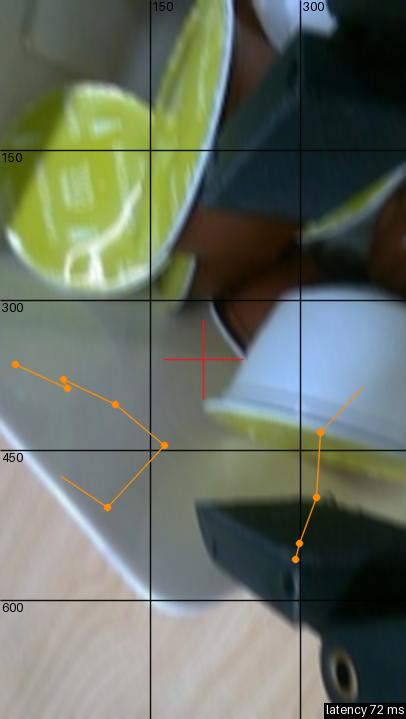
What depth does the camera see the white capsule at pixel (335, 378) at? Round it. 10 centimetres
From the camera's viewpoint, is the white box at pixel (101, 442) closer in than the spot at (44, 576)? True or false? true
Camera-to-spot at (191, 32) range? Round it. 12 centimetres
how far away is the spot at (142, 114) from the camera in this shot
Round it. 15 centimetres
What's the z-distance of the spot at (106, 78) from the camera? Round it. 17 centimetres
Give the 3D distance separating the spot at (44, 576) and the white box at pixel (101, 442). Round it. 23 centimetres
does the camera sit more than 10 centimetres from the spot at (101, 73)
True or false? true
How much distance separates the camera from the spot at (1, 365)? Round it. 12 centimetres
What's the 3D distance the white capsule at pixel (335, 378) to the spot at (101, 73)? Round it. 12 centimetres
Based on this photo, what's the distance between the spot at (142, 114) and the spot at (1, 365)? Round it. 8 centimetres
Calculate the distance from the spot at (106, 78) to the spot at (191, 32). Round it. 6 centimetres
